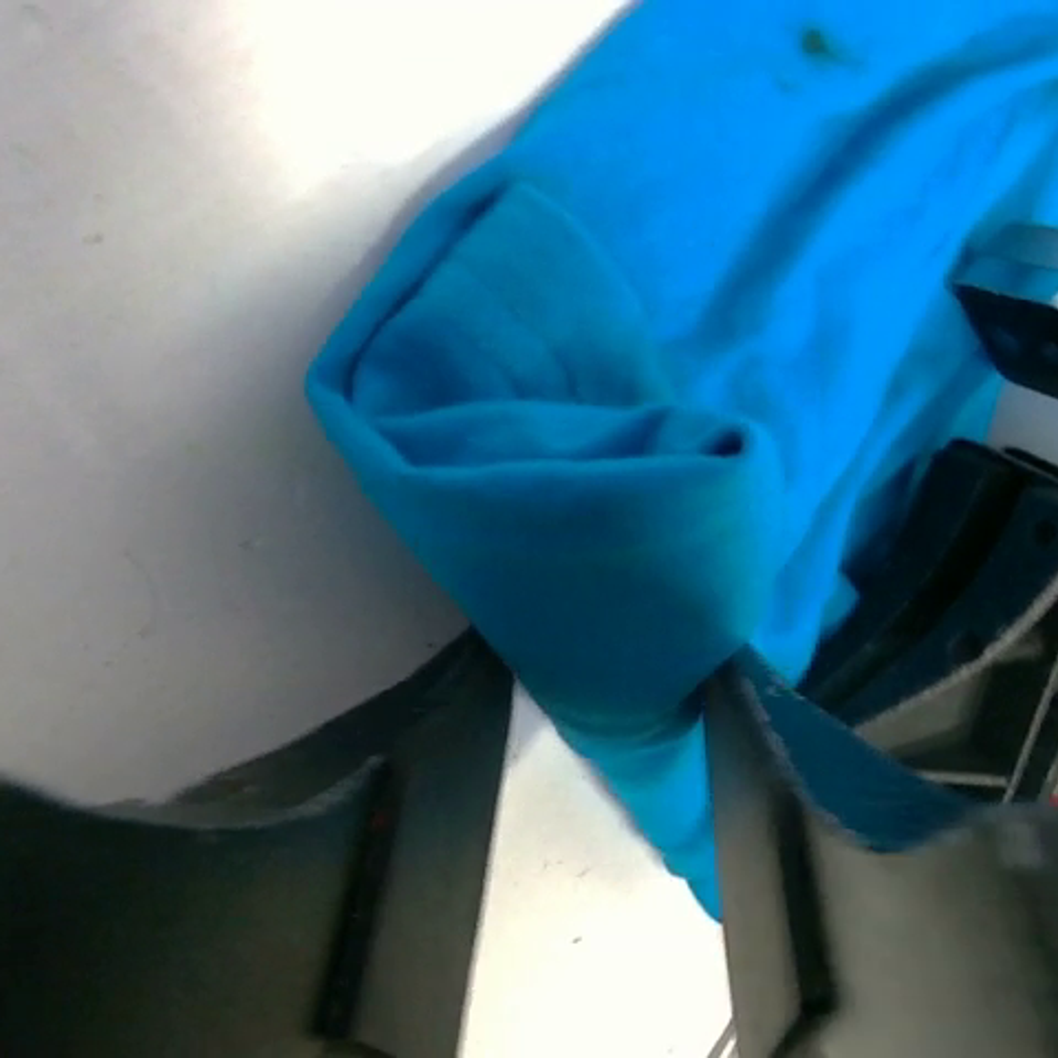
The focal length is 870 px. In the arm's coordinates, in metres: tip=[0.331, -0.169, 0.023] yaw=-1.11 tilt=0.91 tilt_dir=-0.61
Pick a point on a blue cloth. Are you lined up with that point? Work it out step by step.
Blue cloth: pixel (651, 373)
Spot straight below the gripper: (542, 602)
Error right in the picture ≈ 0.007 m
Error up in the picture ≈ 0.046 m
Picture right, in the arm's axes = (cos(yaw), sin(yaw)) = (cos(-1.11), sin(-1.11)) = (0.445, -0.896)
Picture up, in the arm's axes = (-sin(yaw), cos(yaw)) = (0.896, 0.445)
Move = error right × picture right + error up × picture up = 0.007 × (0.445, -0.896) + 0.046 × (0.896, 0.445) = (0.044, 0.014) m
Goal = tip + move = (0.331, -0.169) + (0.044, 0.014) = (0.375, -0.155) m
Distance to move = √(0.044² + 0.014²) = 0.046 m
Lined up (within 0.02 m)? 0.046 ≥ 0.02, so no
